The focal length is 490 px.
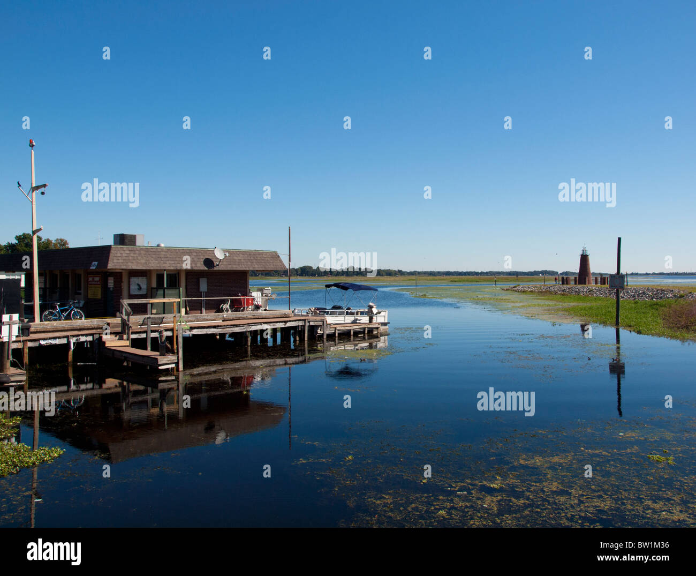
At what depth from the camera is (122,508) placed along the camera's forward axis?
378 inches

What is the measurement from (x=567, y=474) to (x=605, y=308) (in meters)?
45.9

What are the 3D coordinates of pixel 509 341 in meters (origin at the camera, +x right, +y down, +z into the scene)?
(10.97, 3.64, 33.47)

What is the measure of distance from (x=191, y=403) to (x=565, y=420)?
505 inches

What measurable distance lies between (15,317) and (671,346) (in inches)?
1412

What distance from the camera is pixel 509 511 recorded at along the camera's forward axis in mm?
9500

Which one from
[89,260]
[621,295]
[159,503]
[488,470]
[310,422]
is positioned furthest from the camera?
[621,295]

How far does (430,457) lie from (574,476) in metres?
3.30

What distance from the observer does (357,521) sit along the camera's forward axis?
30.1 ft

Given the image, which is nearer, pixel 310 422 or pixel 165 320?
pixel 310 422

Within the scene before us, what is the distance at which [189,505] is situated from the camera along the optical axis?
9.73 meters

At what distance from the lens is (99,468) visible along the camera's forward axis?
11562mm

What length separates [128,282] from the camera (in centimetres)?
2923

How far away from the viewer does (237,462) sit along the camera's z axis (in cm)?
1203

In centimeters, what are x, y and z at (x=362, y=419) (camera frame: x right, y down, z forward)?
(48, 425, 1595)

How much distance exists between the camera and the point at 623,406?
17188 millimetres

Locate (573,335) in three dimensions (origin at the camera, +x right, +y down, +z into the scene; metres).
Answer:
(16.44, 3.47, 35.88)

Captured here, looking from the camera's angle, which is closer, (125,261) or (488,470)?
(488,470)

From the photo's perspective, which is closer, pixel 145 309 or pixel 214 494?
pixel 214 494

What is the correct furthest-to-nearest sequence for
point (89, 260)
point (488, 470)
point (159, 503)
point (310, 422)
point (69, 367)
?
point (89, 260), point (69, 367), point (310, 422), point (488, 470), point (159, 503)

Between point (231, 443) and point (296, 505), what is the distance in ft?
14.2

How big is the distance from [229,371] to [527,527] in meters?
17.7

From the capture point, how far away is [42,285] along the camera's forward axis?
34.1 m
